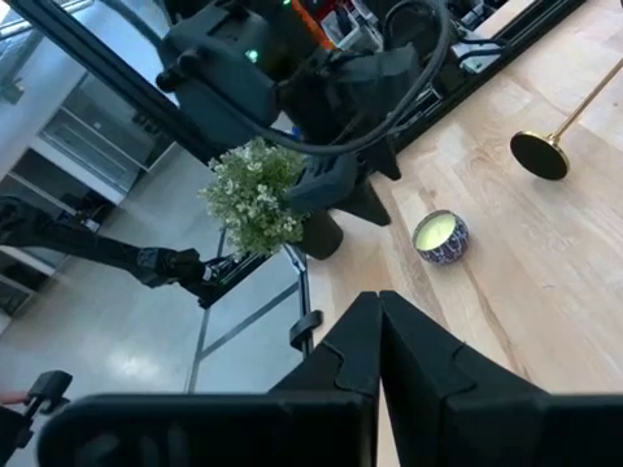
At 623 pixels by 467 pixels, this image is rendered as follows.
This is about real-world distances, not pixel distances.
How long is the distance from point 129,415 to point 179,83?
258 millimetres

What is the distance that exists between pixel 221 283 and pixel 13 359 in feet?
18.488

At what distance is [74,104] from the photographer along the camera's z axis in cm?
543.5

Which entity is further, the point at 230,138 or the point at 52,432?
the point at 230,138

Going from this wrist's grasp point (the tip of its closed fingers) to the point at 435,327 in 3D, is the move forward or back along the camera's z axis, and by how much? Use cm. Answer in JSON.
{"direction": "back", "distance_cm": 2.9}

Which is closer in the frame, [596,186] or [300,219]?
[596,186]

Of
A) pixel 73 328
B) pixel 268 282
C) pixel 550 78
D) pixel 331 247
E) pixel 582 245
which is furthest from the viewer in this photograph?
pixel 73 328

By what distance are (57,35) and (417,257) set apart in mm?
558

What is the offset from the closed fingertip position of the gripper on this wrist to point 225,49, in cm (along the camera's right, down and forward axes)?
(-6.7, -12.5, 13.8)

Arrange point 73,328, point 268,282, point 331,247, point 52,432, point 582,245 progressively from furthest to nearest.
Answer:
point 73,328 > point 268,282 > point 331,247 > point 582,245 > point 52,432

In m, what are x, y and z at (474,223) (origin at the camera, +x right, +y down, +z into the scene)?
(0.195, -0.012, 0.491)

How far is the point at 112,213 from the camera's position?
19.924 ft

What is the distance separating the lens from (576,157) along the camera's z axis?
43.8cm

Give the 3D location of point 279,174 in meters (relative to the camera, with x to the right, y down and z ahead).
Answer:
(-0.042, -0.079, 0.570)

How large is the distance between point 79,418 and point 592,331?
15.18 inches

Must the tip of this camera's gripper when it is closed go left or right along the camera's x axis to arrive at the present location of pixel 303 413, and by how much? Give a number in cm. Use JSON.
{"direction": "left", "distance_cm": 1.8}

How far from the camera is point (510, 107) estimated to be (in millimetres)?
571

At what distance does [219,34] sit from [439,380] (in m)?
0.254

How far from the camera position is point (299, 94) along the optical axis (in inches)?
12.63

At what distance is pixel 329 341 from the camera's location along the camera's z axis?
0.075 metres

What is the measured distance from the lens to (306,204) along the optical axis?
0.318 m

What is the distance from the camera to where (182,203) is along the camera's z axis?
193.93 inches

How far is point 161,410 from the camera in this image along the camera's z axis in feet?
0.116

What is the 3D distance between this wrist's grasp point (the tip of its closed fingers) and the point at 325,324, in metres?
0.489

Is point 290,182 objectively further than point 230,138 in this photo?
Yes

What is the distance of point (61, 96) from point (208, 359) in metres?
4.311

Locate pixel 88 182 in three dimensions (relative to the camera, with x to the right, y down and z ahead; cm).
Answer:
(-291.5, -67.2, 566.5)
